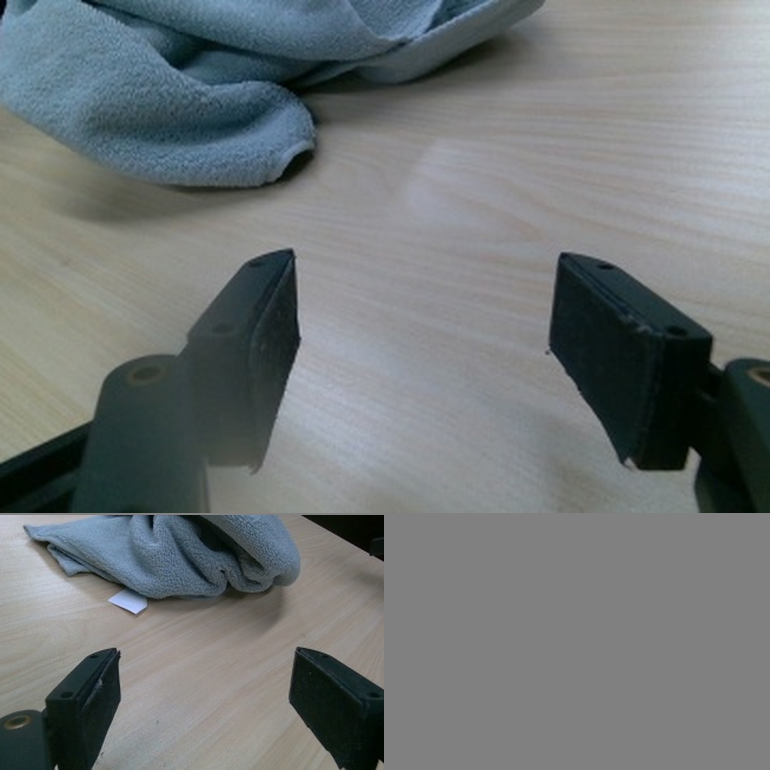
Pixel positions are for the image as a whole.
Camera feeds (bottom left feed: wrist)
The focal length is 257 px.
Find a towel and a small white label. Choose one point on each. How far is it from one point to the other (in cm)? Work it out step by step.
Towel: pixel (178, 548), depth ≈ 21.8 cm
Small white label: pixel (128, 601), depth ≈ 21.8 cm
Difference in the image plane ≈ 6.2 cm
Depth difference = 21.8 - 21.8 = 0.0 cm
Straight-line distance = √(difference in the image plane² + depth difference²) = √(6.2² + 0.0²) = 6.2 cm
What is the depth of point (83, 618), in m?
0.19
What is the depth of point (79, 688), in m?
0.07
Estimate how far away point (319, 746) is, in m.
0.17
